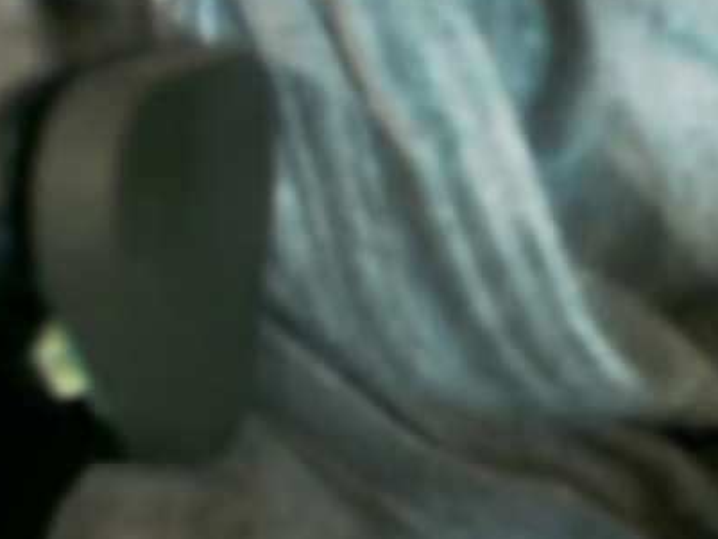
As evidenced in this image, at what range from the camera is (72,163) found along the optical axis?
0.076 metres

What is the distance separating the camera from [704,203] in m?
0.090

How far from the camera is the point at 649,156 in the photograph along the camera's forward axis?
0.090m

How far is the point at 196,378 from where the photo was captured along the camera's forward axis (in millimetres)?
87

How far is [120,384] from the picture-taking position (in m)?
0.082

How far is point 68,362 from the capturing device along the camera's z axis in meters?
0.082

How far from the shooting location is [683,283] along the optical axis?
0.094 m
